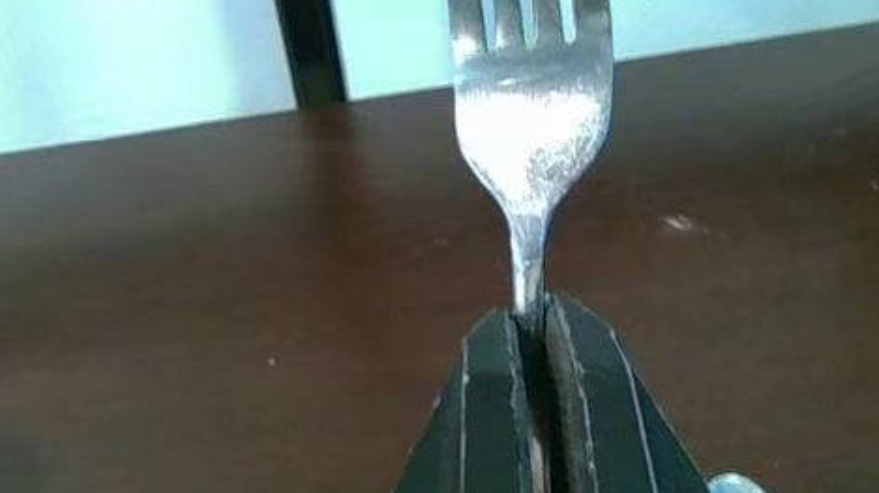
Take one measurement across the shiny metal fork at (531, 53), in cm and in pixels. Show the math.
True span ≈ 2.5 cm
Endpoints: (454, 60), (609, 47)
Span in the image = sqrt((609 - 454)^2 + (60 - 47)^2) = 156 px
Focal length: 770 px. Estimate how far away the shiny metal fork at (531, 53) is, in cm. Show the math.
Depth = focal length * true span / span in the image = 770 * 2.5 / 156 = 12.3 cm
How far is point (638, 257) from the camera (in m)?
0.396
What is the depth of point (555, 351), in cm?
9.2
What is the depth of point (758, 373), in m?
0.321
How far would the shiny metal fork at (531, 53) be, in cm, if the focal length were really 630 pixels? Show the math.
Depth = focal length * true span / span in the image = 630 * 2.5 / 156 = 10.1 cm
